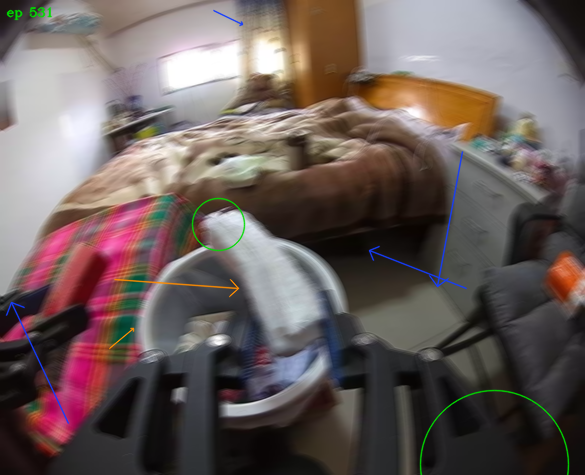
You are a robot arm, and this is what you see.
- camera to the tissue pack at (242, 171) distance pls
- It's about 59.7 centimetres away.
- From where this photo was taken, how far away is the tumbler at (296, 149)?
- Roughly 63.7 centimetres from the viewpoint.
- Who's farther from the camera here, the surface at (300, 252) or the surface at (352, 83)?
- That would be the surface at (352, 83).
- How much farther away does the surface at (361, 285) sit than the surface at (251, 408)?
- 70.8 centimetres behind.
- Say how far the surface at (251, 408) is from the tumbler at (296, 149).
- About 64.4 centimetres.
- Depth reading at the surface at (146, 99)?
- Close to 186.8 centimetres.
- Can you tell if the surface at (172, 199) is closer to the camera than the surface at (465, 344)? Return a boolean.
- True
